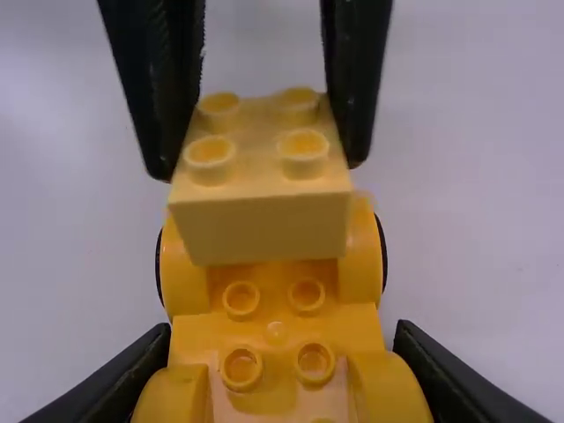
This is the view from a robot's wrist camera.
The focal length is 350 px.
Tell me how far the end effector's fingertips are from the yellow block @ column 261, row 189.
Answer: I'd put it at 5.3 centimetres.
